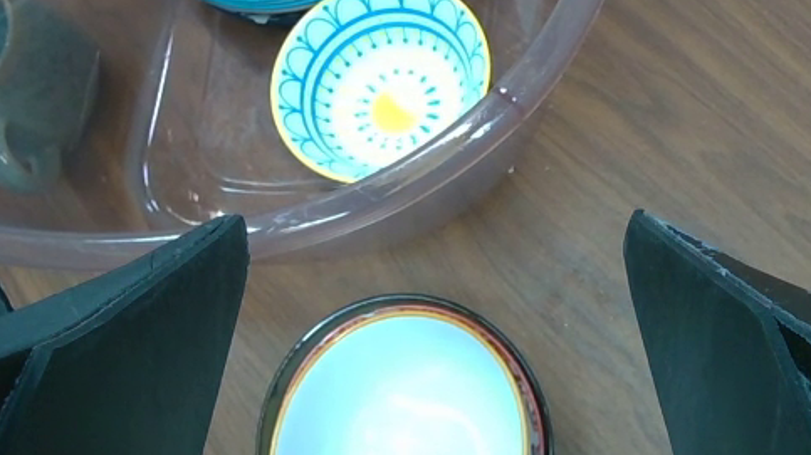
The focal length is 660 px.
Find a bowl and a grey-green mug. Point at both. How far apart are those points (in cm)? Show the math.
Bowl: at (405, 420), depth ≈ 29.7 cm
Grey-green mug: at (7, 96), depth ≈ 37.2 cm
Offset across the image ≈ 27.6 cm
Depth offset = 37.2 − 29.7 = 7.5 cm
Total distance = √(offset across the image² + depth offset²) = √(27.6² + 7.5²) = 28.6 cm
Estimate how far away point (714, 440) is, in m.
0.102
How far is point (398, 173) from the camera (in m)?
0.220
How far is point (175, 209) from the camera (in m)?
0.409
